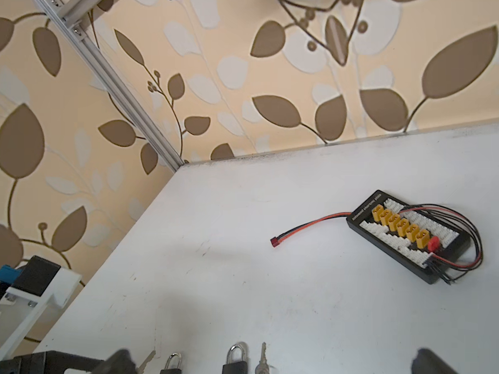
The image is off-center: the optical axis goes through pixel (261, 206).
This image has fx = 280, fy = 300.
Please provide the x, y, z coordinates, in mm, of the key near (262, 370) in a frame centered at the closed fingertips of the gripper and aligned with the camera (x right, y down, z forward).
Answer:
(-13, 134, 238)
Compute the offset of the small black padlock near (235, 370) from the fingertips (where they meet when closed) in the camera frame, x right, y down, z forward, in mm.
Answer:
(-46, 138, 245)
